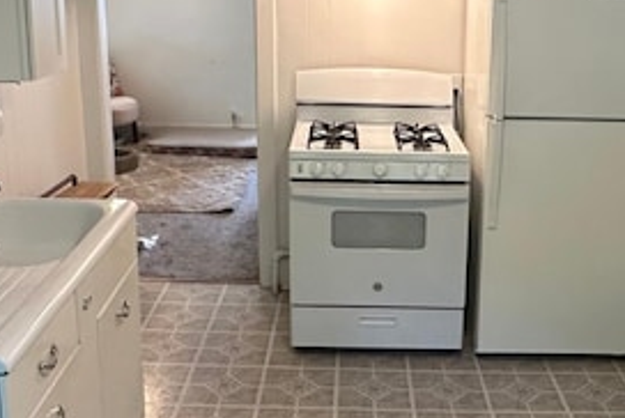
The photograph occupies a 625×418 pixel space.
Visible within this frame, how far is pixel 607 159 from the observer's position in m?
3.86

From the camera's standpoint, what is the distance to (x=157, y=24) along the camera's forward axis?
9089 mm

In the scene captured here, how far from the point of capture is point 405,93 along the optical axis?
4.65 metres

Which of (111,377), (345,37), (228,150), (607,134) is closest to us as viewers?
(111,377)

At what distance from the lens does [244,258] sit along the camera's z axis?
18.0 feet

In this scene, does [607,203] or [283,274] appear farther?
[283,274]

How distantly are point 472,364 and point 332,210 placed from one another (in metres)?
0.85

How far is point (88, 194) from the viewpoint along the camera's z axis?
4.26m

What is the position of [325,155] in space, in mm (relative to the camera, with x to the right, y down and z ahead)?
(54, -209, 3980)

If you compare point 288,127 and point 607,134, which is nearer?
point 607,134

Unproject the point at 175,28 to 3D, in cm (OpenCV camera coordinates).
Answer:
(-118, -157, 909)

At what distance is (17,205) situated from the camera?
3173 mm

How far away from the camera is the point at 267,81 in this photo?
4789 millimetres

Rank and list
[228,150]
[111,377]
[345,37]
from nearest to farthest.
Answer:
[111,377] < [345,37] < [228,150]

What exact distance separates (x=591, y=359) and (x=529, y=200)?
0.75 meters

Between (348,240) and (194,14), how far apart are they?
17.8ft

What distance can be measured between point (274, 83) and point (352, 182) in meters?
0.98

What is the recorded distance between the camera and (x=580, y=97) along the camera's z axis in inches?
150

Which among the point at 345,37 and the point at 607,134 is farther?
the point at 345,37

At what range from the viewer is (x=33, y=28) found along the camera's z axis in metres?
3.07

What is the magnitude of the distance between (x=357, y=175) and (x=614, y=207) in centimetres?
103

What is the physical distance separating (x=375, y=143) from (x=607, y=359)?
1.32 m

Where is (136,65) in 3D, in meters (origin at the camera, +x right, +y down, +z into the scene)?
(-1.54, -1.26, 9.21)
